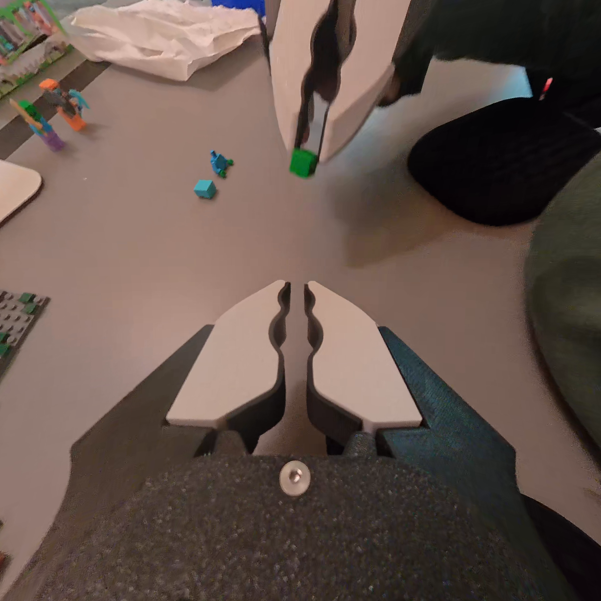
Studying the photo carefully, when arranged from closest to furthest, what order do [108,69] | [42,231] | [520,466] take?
[520,466] < [42,231] < [108,69]

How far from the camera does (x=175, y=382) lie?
0.071m

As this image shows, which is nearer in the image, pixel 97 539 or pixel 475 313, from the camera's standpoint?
pixel 97 539

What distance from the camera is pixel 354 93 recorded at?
0.133 m

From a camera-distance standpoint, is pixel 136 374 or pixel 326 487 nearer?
pixel 326 487

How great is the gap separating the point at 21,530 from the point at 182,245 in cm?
19.5

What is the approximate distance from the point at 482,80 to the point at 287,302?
426 mm

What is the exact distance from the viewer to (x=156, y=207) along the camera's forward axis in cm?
24.2

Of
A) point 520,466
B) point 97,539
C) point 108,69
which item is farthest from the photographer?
point 108,69

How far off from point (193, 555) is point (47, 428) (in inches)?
7.38

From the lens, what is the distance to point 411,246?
21.4 cm

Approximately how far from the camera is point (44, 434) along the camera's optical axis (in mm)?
155

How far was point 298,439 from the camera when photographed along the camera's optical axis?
151 mm

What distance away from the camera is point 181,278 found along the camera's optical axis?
8.07 inches

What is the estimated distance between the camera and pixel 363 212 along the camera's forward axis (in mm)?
233

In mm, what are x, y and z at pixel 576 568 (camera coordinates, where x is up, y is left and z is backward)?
(-115, -119, -109)

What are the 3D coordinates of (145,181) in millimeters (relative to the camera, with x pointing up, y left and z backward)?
(120, 157, -258)

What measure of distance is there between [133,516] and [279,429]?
120 mm

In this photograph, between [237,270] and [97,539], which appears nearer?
[97,539]

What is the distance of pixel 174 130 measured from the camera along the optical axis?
0.297m

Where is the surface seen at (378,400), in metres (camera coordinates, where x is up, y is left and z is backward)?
(-0.027, -0.021, -0.068)

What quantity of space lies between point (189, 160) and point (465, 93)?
0.341 metres

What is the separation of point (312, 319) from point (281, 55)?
0.469 feet
